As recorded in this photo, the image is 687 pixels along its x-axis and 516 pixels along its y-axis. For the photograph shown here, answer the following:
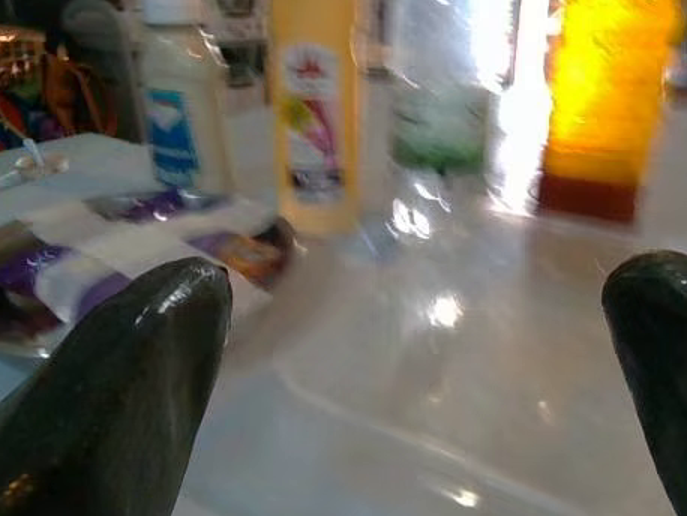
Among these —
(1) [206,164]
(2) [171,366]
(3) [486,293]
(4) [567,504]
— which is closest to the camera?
(2) [171,366]

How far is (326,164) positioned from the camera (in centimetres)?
34.2

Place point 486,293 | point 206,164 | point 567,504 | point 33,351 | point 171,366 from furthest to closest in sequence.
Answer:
point 206,164 → point 486,293 → point 33,351 → point 567,504 → point 171,366

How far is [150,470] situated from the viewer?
0.071m

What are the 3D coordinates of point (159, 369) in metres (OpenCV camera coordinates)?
(-0.021, 0.013, 0.072)

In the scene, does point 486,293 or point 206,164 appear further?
point 206,164

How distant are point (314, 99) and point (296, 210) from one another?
65mm

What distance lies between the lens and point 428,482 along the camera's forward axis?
0.189 meters

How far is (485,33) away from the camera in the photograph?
29.7 centimetres

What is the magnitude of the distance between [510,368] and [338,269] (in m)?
0.111

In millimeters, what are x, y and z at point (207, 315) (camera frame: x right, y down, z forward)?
(-20, 8, 89)

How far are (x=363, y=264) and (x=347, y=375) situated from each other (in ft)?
0.300

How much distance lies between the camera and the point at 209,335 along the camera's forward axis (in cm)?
9.0

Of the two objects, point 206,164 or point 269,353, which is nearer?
point 269,353

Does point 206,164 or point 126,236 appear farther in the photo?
point 206,164

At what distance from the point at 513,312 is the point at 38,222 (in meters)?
0.238

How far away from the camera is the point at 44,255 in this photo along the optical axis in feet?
0.933

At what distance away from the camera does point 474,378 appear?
0.757ft

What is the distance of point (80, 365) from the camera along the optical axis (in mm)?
66

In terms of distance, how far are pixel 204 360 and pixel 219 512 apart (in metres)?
0.111

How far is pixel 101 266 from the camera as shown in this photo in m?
0.264

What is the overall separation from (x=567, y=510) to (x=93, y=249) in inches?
8.68

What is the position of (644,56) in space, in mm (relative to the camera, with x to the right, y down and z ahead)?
(139, -93, 272)
